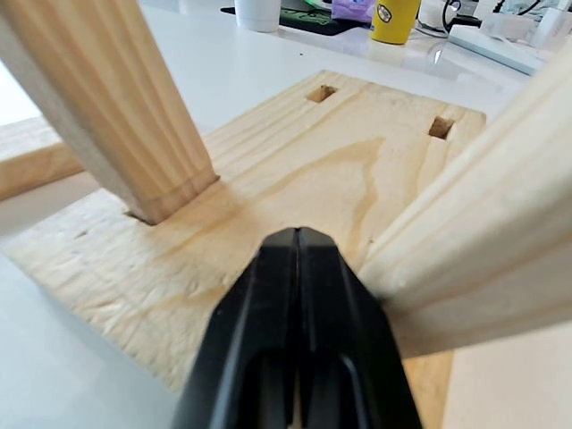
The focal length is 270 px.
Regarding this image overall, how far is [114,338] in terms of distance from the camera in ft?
0.257

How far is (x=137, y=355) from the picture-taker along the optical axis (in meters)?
0.076

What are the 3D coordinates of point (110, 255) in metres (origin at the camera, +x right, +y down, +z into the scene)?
(-0.064, 0.010, 0.097)

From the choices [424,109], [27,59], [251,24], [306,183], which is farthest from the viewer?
[251,24]

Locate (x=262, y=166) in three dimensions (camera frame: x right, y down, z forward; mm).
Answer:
(-14, -31, 139)

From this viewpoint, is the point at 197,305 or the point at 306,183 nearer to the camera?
the point at 197,305

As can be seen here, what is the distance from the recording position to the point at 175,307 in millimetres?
85

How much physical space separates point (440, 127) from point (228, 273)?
0.180 metres

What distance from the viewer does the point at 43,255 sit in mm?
94

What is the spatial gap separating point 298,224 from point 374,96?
0.148 metres

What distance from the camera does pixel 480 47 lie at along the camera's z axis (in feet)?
1.532

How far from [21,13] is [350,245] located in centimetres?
11.7

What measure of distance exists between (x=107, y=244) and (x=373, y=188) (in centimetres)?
11.5

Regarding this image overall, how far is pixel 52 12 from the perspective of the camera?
0.069 meters

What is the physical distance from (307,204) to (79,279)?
8.8cm

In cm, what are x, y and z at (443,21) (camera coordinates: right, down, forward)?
(32.7, -43.8, 57.7)

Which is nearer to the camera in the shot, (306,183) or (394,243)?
(394,243)

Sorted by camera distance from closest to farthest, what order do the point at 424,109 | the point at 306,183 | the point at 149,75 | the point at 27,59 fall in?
the point at 27,59 < the point at 149,75 < the point at 306,183 < the point at 424,109

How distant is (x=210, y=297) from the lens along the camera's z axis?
0.089 m

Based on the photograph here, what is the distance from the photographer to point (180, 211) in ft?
0.377

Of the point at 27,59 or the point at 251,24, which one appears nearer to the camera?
the point at 27,59

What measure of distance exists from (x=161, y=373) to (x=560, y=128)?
9.9 cm

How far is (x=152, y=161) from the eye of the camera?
0.100 meters
